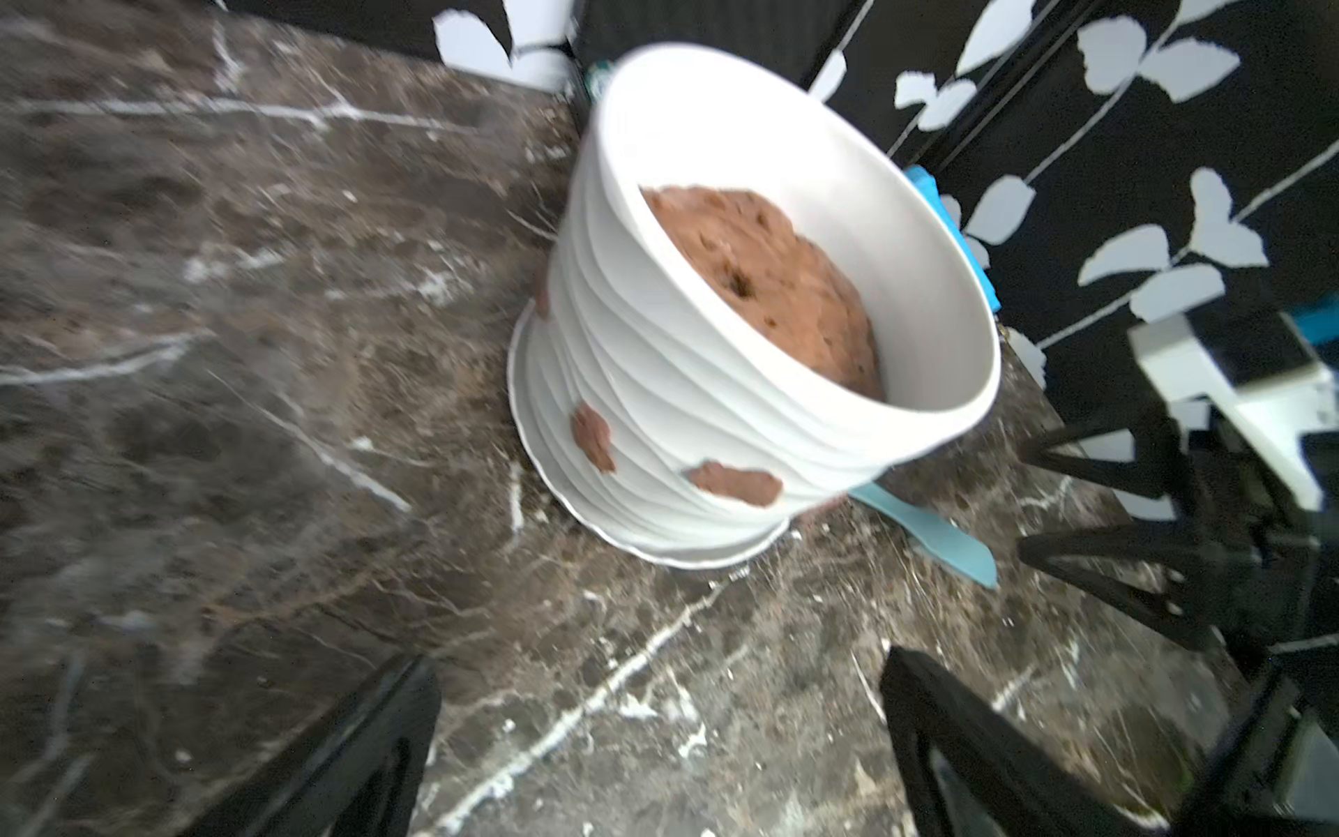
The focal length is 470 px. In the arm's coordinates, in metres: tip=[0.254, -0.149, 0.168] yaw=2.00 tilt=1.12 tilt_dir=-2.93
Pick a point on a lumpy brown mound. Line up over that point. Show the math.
Lumpy brown mound: at (764, 268)
Spot straight below the gripper: (515, 716)
Gap right in the image ≈ 0.080 m
Gap up in the image ≈ 0.192 m
Image right, in the arm's axes = (cos(yaw), sin(yaw)) = (cos(2.00), sin(2.00)) = (-0.416, 0.909)
Image up, in the arm's axes = (-sin(yaw), cos(yaw)) = (-0.909, -0.416)
Move = gap right × image right + gap up × image up = 0.080 × (-0.416, 0.909) + 0.192 × (-0.909, -0.416) = (-0.208, -0.007) m
Goal = tip + move = (0.254, -0.149) + (-0.208, -0.007) = (0.046, -0.156) m
Length of the move = √((-0.208)² + (-0.007)²) = 0.208 m
Lined up before moving (within 0.02 m)? 0.208 ≥ 0.02, so no
